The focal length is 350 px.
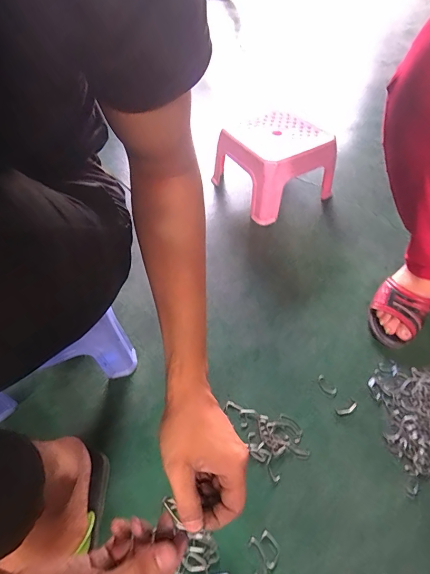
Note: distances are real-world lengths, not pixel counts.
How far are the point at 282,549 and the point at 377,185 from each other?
0.884 metres

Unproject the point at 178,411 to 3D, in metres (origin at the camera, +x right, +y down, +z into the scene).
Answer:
(-0.035, 0.120, 0.338)

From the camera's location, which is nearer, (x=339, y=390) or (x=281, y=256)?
(x=339, y=390)

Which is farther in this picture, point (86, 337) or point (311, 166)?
point (311, 166)

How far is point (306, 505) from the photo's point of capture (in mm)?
472

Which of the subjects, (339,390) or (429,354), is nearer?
(339,390)

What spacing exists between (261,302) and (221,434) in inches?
15.06

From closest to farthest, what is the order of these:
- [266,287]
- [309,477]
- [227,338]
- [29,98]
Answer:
[29,98], [309,477], [227,338], [266,287]

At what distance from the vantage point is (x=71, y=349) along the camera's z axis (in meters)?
0.496

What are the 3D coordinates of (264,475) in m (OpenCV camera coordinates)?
(0.069, 0.263, 0.488)

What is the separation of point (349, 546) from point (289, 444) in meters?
0.135

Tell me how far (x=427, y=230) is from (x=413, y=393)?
10.19 inches

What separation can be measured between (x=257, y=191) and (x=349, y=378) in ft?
1.432

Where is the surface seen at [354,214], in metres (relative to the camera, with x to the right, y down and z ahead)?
(0.345, -0.178, 0.862)

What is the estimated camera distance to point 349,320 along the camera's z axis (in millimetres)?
650

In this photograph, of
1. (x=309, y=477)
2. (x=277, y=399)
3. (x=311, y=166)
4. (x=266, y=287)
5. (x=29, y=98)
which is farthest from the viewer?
(x=311, y=166)

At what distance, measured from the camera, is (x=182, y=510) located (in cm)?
30.1

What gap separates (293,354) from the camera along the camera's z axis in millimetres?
614

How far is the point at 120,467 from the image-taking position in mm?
503

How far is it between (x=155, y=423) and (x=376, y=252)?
1.894 feet

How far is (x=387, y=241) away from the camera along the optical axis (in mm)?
758

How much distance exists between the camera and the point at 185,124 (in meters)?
0.344

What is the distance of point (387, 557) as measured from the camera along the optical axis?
0.432 meters
